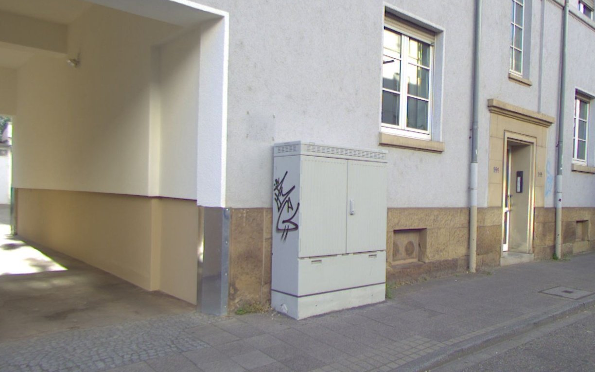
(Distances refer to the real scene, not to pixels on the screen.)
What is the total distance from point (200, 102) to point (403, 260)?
3775 mm

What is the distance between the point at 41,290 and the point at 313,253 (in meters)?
3.58

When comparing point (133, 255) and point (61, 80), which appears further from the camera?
point (61, 80)

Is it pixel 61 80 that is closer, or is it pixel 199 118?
pixel 199 118

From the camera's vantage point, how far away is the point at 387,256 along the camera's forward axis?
233 inches

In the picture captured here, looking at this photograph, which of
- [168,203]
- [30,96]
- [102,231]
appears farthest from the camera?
[30,96]

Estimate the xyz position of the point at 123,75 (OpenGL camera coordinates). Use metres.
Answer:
(-2.44, 1.50, -7.15)

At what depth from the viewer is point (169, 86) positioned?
247 inches

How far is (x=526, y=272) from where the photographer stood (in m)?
7.99

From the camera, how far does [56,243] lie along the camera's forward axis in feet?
33.8

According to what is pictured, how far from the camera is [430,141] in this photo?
7279 millimetres

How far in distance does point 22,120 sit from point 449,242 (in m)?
10.7

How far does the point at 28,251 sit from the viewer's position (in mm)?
9772

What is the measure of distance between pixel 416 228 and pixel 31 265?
618cm

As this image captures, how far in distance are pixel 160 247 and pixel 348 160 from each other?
2800mm

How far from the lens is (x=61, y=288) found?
253 inches

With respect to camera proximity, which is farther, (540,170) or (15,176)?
(15,176)

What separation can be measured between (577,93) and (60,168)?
11339 mm

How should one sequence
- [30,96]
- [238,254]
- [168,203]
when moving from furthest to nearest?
[30,96], [168,203], [238,254]

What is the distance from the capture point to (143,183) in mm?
6535

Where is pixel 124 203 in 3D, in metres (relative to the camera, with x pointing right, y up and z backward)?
(-2.51, -0.25, -7.31)

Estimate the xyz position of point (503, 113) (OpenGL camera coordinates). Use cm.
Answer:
(387, 131, -876)

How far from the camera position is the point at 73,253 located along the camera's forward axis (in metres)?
9.27
